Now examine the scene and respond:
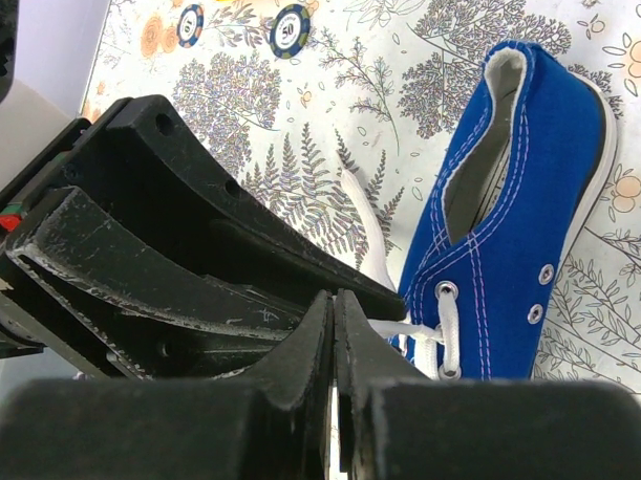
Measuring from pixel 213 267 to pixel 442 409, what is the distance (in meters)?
0.151

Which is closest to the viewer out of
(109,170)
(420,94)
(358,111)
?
(109,170)

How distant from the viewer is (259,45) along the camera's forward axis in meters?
0.364

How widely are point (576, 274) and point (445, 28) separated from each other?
0.154 metres

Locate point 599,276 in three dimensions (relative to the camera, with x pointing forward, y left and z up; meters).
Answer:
(0.201, -0.128, -0.017)

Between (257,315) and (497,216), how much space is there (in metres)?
0.099

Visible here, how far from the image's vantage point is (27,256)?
0.111m

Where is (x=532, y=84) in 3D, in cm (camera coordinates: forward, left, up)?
(15.3, -7.3, 5.4)

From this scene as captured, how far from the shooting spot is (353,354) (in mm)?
89

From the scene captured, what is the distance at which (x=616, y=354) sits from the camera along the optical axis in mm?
195

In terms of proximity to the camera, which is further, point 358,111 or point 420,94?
point 358,111

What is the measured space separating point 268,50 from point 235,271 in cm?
24.5

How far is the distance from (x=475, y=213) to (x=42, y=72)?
2.148 feet

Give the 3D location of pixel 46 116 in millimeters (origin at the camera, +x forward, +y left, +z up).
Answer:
(144, 85, 38)

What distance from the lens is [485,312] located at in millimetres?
179

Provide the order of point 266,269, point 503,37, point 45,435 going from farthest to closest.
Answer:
point 503,37 > point 266,269 > point 45,435

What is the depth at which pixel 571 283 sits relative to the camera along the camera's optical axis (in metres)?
0.209

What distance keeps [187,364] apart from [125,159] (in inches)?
2.84

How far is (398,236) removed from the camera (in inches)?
10.72

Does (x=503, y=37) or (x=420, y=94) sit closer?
(x=503, y=37)

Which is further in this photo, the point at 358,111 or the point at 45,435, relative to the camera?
the point at 358,111

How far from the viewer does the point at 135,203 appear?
155mm

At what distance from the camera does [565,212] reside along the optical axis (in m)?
0.173
